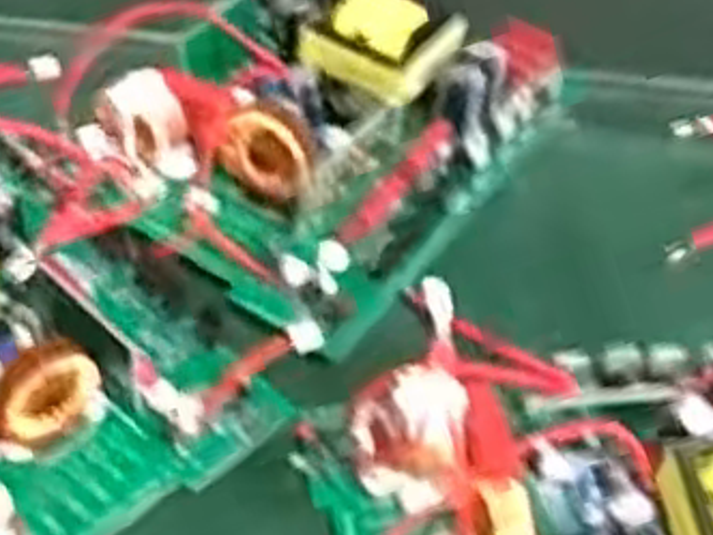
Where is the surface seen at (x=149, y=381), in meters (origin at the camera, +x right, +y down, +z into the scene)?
(-0.065, 0.036, 0.421)

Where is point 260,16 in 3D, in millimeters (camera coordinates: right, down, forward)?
(-38, -98, 542)

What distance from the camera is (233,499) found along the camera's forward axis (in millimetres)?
403

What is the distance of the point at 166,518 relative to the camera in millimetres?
399

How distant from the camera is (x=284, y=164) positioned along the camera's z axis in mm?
463

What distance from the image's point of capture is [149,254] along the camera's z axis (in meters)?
0.46

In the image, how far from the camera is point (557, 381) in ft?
1.38

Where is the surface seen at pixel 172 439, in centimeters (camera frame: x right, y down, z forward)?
(-5.7, 5.4, 41.9)

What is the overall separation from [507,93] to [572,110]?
0.04 meters

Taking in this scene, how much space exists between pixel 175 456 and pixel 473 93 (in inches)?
6.96

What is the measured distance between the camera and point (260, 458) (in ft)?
1.35

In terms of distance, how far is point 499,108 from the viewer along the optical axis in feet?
1.64

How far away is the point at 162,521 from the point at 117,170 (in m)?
0.14

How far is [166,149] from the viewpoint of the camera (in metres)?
0.48

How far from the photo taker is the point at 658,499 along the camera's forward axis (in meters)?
0.39

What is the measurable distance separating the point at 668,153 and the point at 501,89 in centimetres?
6.8

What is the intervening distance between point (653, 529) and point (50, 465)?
0.18 meters
